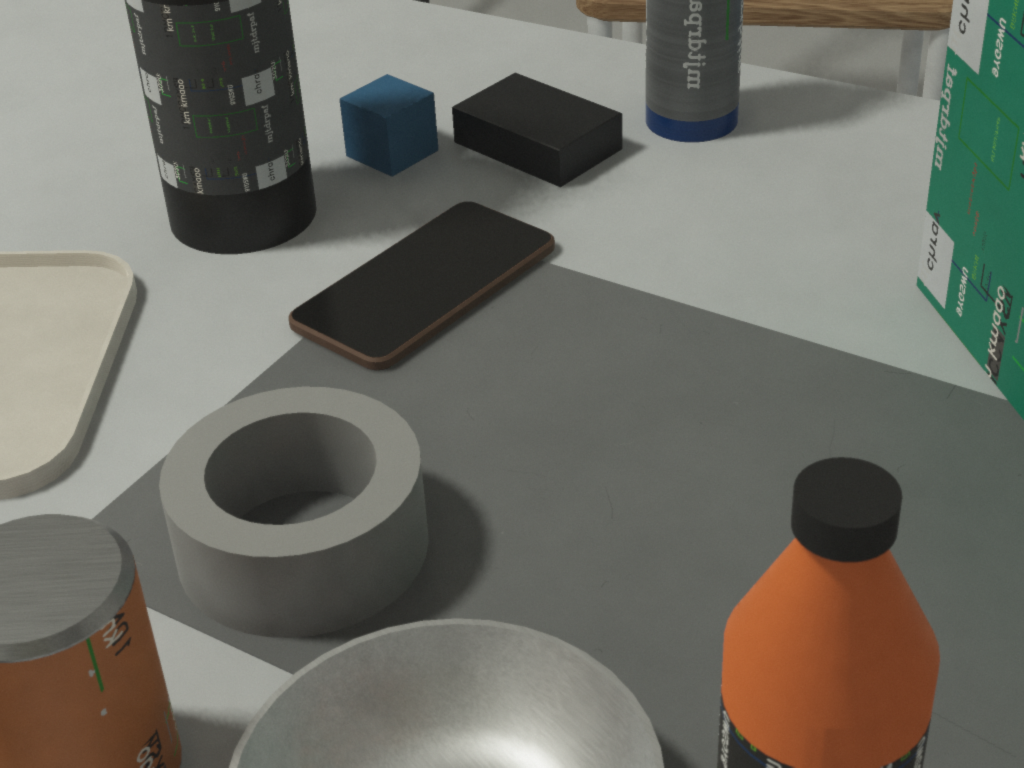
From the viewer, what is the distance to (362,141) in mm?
1016

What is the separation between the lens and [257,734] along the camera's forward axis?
614 millimetres

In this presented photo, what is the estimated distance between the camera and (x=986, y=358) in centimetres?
82.6

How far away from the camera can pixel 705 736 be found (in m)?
0.653

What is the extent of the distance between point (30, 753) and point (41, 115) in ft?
2.017

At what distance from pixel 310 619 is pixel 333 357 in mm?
202

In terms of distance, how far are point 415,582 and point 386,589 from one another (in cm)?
2.0

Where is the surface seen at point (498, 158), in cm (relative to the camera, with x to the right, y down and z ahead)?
(-0.8, -14.0, 102.1)

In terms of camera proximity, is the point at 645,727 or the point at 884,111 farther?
the point at 884,111

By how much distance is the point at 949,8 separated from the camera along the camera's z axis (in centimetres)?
177.2

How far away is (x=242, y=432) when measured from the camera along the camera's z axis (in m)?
0.747

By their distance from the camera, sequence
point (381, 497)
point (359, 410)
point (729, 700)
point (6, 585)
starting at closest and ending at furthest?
point (729, 700), point (6, 585), point (381, 497), point (359, 410)

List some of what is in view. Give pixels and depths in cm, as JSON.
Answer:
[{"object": "bottle", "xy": [831, 638], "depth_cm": 46.6}]

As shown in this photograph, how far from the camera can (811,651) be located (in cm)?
46.9

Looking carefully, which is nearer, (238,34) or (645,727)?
(645,727)

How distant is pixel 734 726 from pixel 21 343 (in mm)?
524

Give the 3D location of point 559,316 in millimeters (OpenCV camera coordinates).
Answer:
(26, -37, 886)

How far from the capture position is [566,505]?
0.766 m
